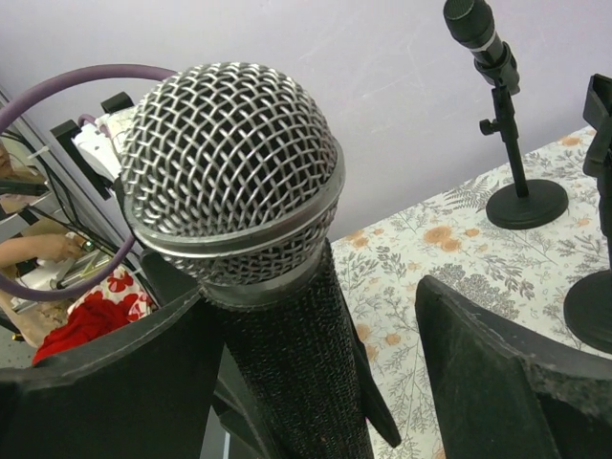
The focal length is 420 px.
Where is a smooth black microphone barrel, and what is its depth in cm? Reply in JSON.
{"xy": [290, 339], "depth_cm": 12.7}
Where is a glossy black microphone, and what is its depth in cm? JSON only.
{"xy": [233, 164], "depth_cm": 8.7}
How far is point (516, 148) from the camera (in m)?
0.574
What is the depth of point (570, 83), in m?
0.743
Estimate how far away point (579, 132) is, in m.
0.731
